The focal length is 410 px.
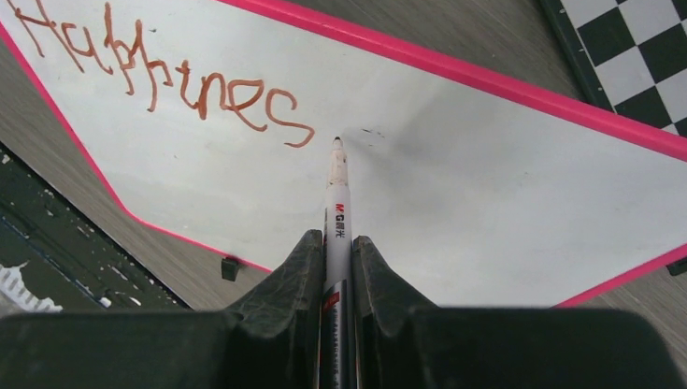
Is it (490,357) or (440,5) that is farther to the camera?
(440,5)

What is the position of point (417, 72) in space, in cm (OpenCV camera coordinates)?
(2.7, -4.4, 14.6)

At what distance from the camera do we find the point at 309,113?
0.600 ft

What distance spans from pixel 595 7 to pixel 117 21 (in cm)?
34.0

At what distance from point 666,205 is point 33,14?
29.0 centimetres

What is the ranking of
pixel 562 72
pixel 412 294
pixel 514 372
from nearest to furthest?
1. pixel 514 372
2. pixel 412 294
3. pixel 562 72

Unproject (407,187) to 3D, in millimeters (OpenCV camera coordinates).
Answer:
(33, -4, 204)

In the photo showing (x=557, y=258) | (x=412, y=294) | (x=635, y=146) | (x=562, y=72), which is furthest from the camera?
(x=562, y=72)

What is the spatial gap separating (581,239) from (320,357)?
0.15 metres

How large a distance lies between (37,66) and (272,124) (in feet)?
0.46

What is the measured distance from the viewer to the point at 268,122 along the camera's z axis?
197 millimetres

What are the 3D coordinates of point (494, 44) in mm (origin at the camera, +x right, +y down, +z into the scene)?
(133, -131, 350)

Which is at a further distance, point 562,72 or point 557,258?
point 562,72

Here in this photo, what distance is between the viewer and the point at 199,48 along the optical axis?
0.17 meters

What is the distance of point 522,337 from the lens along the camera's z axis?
0.107 ft

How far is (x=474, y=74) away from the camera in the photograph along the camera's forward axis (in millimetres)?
140

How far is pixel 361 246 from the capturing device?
126 millimetres

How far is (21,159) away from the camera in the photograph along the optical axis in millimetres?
414

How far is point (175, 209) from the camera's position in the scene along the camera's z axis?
0.33 meters

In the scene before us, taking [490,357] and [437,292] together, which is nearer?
[490,357]

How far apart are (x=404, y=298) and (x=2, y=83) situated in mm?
495

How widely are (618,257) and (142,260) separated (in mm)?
410

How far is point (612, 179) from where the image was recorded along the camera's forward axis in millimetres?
157
